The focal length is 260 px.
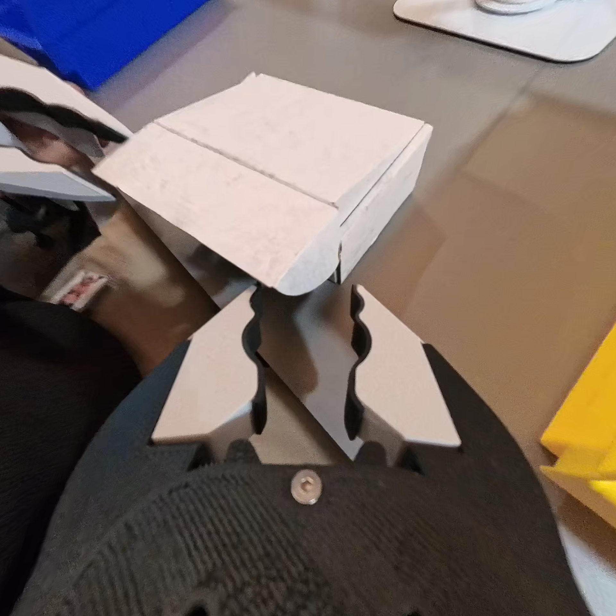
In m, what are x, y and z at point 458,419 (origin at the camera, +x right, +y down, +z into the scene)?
(0.039, 0.029, 0.066)

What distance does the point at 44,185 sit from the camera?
0.514ft

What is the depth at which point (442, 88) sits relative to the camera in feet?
0.835

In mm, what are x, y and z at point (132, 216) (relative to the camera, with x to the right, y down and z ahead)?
(-228, -119, 336)

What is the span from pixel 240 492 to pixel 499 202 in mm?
247

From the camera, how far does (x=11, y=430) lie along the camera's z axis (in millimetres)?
162

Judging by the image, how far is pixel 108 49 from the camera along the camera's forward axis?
13.26 inches

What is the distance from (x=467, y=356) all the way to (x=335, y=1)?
0.482m

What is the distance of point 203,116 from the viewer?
0.173 meters

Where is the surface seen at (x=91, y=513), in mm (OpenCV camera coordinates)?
(-41, 39, 49)

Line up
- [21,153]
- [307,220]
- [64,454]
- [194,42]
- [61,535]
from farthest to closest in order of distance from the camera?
[194,42], [64,454], [21,153], [307,220], [61,535]

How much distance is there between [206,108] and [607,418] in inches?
10.90

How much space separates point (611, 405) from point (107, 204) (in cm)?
51.0

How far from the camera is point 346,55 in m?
0.298

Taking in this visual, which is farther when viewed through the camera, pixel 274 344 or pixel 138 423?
pixel 274 344

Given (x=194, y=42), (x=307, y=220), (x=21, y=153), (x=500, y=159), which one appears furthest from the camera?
(x=194, y=42)

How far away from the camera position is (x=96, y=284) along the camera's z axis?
29.8cm

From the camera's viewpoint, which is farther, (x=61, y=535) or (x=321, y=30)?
(x=321, y=30)

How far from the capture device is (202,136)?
16.1cm

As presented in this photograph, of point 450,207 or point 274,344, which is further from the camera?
point 450,207

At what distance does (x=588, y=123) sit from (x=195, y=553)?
35.9cm

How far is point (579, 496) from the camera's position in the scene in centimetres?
10.4

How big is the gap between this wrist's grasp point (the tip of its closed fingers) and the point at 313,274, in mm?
19

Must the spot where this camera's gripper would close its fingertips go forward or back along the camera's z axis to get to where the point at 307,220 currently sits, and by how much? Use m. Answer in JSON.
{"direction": "back", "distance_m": 0.029}

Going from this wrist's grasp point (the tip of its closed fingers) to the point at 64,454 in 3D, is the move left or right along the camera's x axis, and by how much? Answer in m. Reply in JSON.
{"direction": "left", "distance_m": 0.168}

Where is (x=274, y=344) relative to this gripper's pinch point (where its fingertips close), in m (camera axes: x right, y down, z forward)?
(-0.024, 0.040, 0.029)

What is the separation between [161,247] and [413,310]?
30.0 cm
